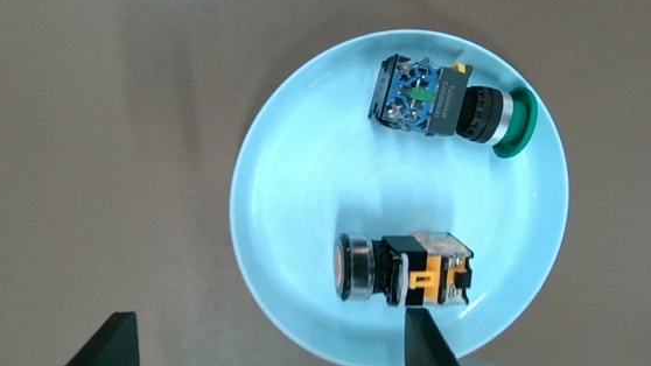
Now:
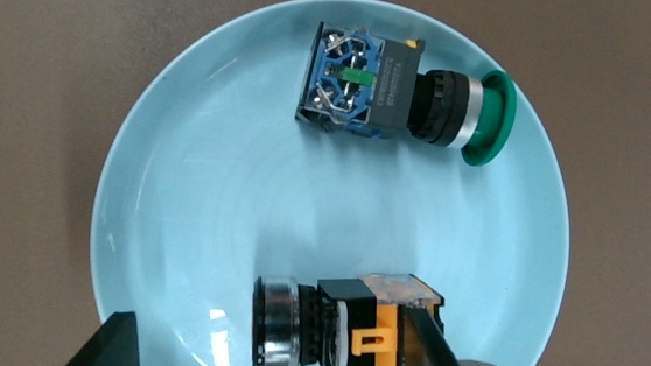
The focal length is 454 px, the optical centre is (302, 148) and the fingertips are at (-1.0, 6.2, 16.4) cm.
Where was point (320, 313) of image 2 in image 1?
[388, 260]
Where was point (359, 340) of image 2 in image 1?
[414, 279]
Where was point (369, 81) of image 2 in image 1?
[429, 98]
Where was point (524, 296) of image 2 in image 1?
[530, 250]
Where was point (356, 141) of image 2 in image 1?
[413, 136]
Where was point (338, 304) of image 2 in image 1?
[401, 255]
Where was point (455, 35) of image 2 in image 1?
[495, 59]
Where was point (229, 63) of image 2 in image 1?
[320, 78]
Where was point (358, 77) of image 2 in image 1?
[422, 96]
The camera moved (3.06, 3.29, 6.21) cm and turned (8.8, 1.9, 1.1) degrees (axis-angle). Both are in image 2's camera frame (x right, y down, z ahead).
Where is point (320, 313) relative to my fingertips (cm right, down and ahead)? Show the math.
Same point in image 1: (388, 260)
Lens distortion: small
With the camera's turn undone = (388, 260) rotated by (-8.8, -1.9, -1.1) degrees = (379, 335)
Disparity in x = 379 - 320 = 59 px
Pixels from centre = 379 - 302 = 77 px
Depth = (focal length * move right - pixels from centre * move ahead) / disparity = (454 * 3.06 - 77 * 6.21) / 59 = (1389.24 - 478.17) / 59 = 911.07 / 59 = 15.4 cm
Right of the camera = (x - centre x) * depth / focal length = (320 - 302) * 15.4 / 454 = 0.6 cm
Down from the camera = (y - centre y) * depth / focal length = (313 - 148) * 15.4 / 454 = 5.6 cm
Offset = (right, down, depth) - fingertips = (0.6, 5.6, 15.4) - (-1.0, 6.2, 16.4) = (1.6, -0.6, -1.0) cm
Is that point where the fingertips would close? yes
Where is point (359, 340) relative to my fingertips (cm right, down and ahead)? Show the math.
Same point in image 1: (414, 279)
Lens distortion: small
With the camera's turn undone = (414, 279) rotated by (-8.8, -1.9, -1.1) degrees = (407, 355)
Disparity in x = 407 - 359 = 48 px
Pixels from centre = 407 - 302 = 105 px
Depth = (focal length * move right - pixels from centre * move ahead) / disparity = (454 * 3.06 - 105 * 6.21) / 48 = (1389.24 - 652.05) / 48 = 737.19 / 48 = 15.4 cm
Right of the camera = (x - centre x) * depth / focal length = (359 - 302) * 15.4 / 454 = 1.9 cm
Down from the camera = (y - centre y) * depth / focal length = (340 - 148) * 15.4 / 454 = 6.5 cm
Offset = (right, down, depth) - fingertips = (1.9, 6.5, 15.4) - (-1.0, 6.2, 16.4) = (2.9, 0.3, -1.0) cm
Is that point where the fingertips would close? maybe
